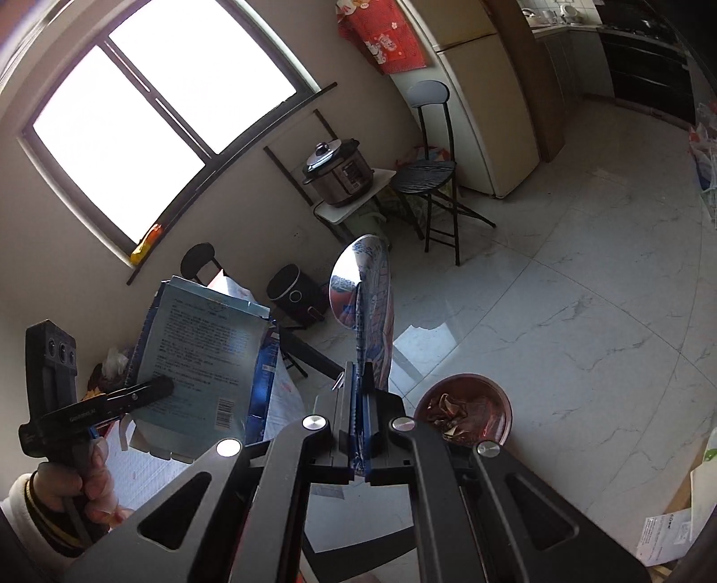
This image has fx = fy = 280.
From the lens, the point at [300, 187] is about 5 ft away.
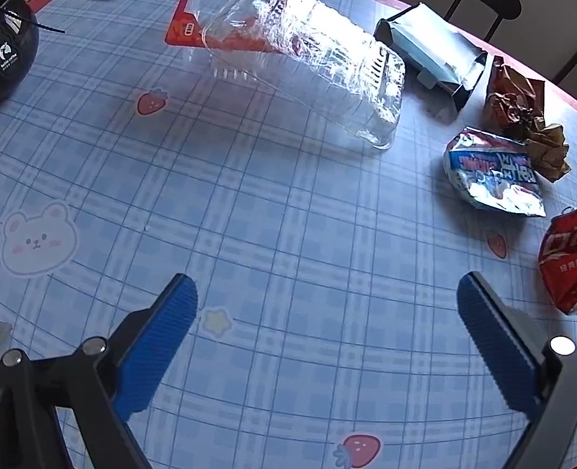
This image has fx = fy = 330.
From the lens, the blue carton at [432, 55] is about 1 ft away.
